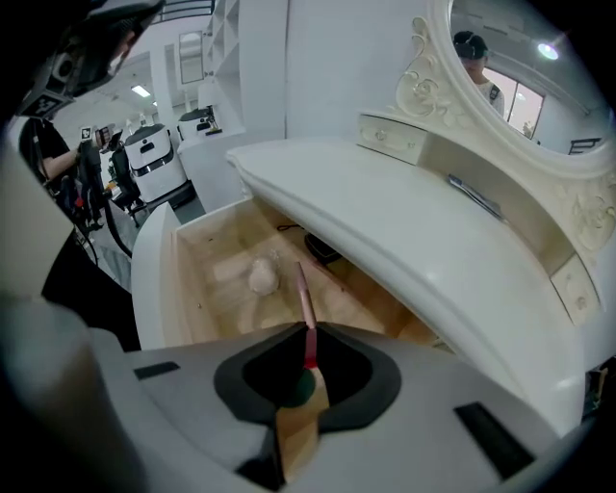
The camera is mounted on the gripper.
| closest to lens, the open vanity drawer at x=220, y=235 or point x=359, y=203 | point x=359, y=203 |
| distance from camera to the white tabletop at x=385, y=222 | 106 mm |
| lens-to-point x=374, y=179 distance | 167 mm |
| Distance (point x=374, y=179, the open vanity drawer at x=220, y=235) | 253 mm |
